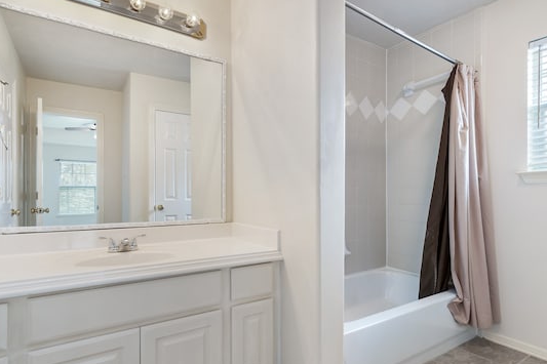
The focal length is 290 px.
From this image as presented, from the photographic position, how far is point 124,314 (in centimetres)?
107

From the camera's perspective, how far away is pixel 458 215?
2130 mm

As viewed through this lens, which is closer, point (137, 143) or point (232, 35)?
point (137, 143)

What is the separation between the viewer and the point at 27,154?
1362 mm

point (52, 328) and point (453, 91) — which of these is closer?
point (52, 328)

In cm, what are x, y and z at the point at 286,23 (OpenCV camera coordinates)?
(6, -78, 150)

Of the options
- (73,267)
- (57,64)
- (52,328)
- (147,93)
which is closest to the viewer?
(52,328)

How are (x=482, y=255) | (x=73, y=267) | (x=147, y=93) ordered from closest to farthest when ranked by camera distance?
(x=73, y=267)
(x=147, y=93)
(x=482, y=255)

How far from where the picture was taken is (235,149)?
1922 millimetres

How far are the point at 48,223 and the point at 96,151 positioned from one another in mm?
436

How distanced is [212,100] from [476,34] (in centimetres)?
205

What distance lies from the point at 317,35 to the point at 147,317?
1383mm

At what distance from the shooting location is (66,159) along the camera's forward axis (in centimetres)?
145

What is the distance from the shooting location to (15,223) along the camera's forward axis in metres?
1.29

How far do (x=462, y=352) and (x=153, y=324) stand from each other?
2048 millimetres

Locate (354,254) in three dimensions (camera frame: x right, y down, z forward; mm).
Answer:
(726, 665, 2711)

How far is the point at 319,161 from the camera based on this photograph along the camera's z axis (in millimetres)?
1324

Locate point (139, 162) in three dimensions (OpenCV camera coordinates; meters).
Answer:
(-0.78, -0.11, 1.65)

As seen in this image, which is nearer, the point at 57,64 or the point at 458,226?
the point at 57,64

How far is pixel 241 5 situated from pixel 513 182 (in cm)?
217

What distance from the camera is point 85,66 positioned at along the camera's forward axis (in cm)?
151

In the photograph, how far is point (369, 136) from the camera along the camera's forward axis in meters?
2.87

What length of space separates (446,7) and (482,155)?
113 centimetres
